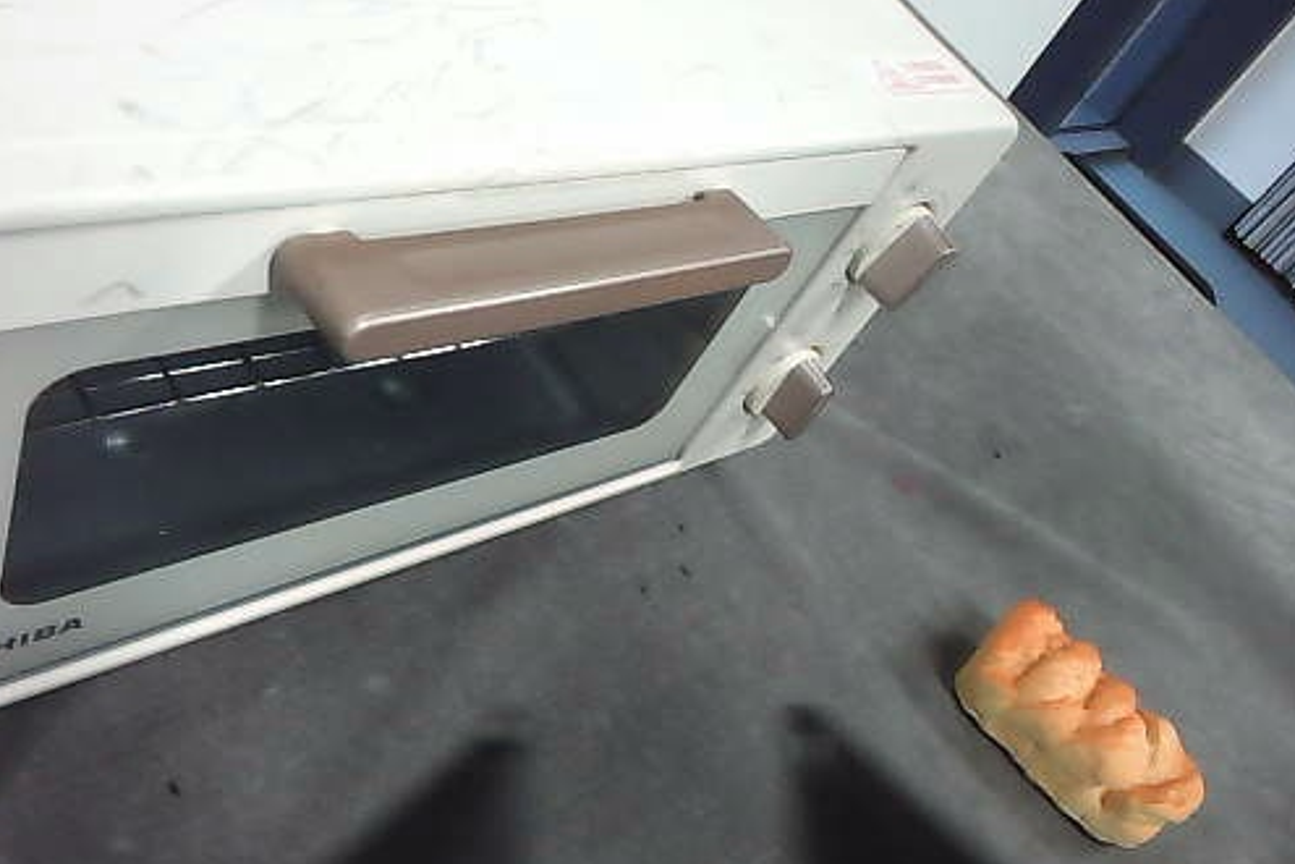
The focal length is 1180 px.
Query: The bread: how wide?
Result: 57 millimetres
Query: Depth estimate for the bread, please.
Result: 484 millimetres
